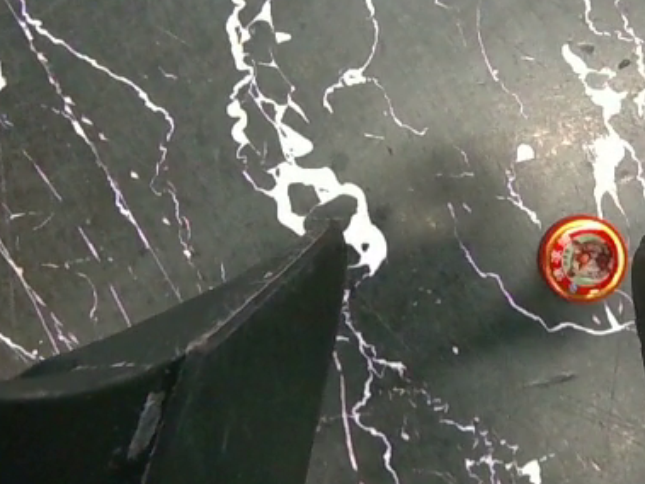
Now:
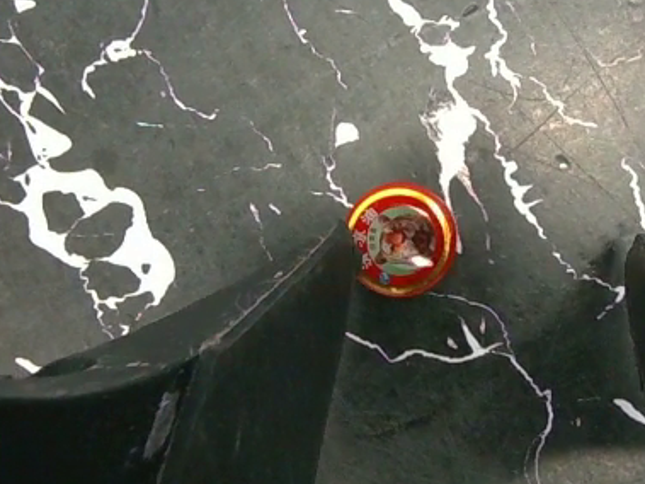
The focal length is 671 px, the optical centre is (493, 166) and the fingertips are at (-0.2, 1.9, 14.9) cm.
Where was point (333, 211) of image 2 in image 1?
[511, 213]
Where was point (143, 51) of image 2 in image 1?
[372, 79]
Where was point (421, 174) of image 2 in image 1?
[580, 188]
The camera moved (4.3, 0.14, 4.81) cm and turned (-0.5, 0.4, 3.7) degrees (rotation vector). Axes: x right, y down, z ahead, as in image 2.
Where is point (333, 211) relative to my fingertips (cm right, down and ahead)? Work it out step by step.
In image 1: (511, 213)
Lens distortion: small
With the camera's turn undone = (511, 213) rotated by (0.5, -0.4, -3.7) degrees = (509, 206)
Shift in x = 509 - 333 = 176 px
Pixels from centre = 509 - 493 = 16 px
Depth = (focal length · move right - pixels from centre · move ahead) / shift = (671 · 4.3 - 16 · 4.81) / 176 = (2885.3 - 76.96) / 176 = 2808.34 / 176 = 16.0 cm
Right of the camera = (x - centre x) · depth / focal length = (333 - 493) · 16.0 / 671 = -3.8 cm
Down from the camera = (y - centre y) · depth / focal length = (211 - 166) · 16.0 / 671 = 1.1 cm
From the fingertips = (right, down, depth) - fingertips = (-3.8, 1.1, 16.0) - (-0.2, 1.9, 14.9) = (-3.6, -0.8, 1.1) cm
Between the fingers? maybe
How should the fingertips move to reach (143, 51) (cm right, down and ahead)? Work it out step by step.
In image 1: (372, 79)
Lens distortion: small
With the camera's turn undone = (372, 79) rotated by (0.5, -0.4, -3.7) degrees = (361, 81)
Shift in x = 361 - 143 = 218 px
Pixels from centre = 361 - 493 = -132 px
Depth = (focal length · move right - pixels from centre · move ahead) / shift = (671 · 4.3 - (-132) · 4.81) / 218 = (2885.3 - (-634.92)) / 218 = 3520.22 / 218 = 16.1 cm
Right of the camera = (x - centre x) · depth / focal length = (143 - 493) · 16.1 / 671 = -8.4 cm
Down from the camera = (y - centre y) · depth / focal length = (51 - 166) · 16.1 / 671 = -2.8 cm
From the fingertips = (right, down, depth) - fingertips = (-8.4, -2.8, 16.1) - (-0.2, 1.9, 14.9) = (-8.2, -4.7, 1.2) cm
Between the fingers? no
